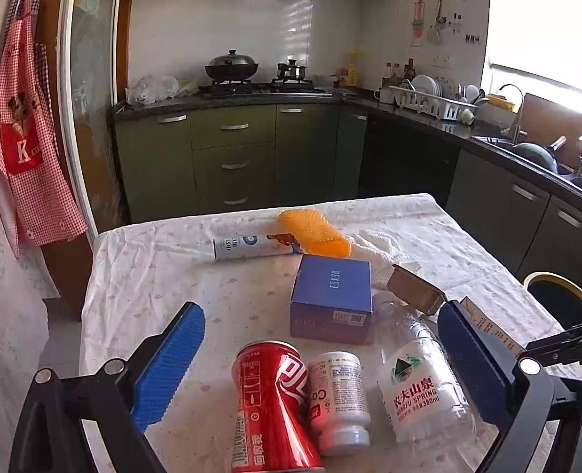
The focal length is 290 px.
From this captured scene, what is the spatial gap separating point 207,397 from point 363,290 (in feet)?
0.591

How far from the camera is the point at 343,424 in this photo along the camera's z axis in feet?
0.566

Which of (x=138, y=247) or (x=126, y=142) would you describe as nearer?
(x=138, y=247)

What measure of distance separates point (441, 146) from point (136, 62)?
181.2cm

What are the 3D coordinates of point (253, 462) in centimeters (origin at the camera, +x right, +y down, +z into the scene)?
(-2.6, 13.5, 13.2)

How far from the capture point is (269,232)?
0.411 m

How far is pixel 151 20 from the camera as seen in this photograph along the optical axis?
4.228ft

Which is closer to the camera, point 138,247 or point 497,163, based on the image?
point 138,247

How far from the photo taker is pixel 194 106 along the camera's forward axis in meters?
1.280

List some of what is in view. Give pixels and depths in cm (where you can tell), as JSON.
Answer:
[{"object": "tube", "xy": [250, 246], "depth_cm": 38.0}, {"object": "orange roll", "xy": [316, 239], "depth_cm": 32.6}, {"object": "blue box", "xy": [332, 298], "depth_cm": 26.4}, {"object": "dented red can", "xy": [273, 406], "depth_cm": 16.3}, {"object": "small white bottle", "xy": [339, 401], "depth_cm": 18.5}, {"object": "clear water bottle", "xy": [419, 382]}]

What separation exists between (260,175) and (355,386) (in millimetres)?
1520

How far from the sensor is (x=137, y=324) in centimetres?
28.4

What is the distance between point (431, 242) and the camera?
1.441 feet

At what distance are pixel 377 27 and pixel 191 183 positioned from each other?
169.5 centimetres

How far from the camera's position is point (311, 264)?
304 mm

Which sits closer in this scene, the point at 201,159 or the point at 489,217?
the point at 489,217

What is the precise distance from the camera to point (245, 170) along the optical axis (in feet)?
5.164

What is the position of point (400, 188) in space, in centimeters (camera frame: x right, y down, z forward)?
(50.8, -22.3, 127.0)
